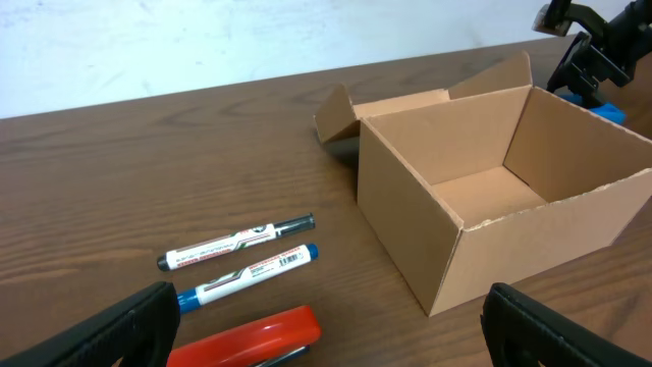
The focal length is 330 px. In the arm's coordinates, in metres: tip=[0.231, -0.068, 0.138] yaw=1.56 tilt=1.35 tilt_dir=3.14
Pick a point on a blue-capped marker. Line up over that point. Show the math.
Blue-capped marker: at (257, 273)
Going straight down, the gripper lands: below the image
Gap right in the image ≈ -0.058 m
Gap up in the image ≈ 0.108 m
Image right, in the arm's axes = (cos(yaw), sin(yaw)) = (cos(1.56), sin(1.56)) = (0.011, 1.000)
Image up, in the arm's axes = (-sin(yaw), cos(yaw)) = (-1.000, 0.011)
Move = gap right × image right + gap up × image up = -0.058 × (0.011, 1.000) + 0.108 × (-1.000, 0.011) = (-0.109, -0.057) m
New position = tip + move = (0.231, -0.068) + (-0.109, -0.057) = (0.122, -0.125) m
Length of the move = √((-0.109)² + (-0.057)²) = 0.123 m
Lined up already (within 0.02 m)? 0.123 ≥ 0.02, so no
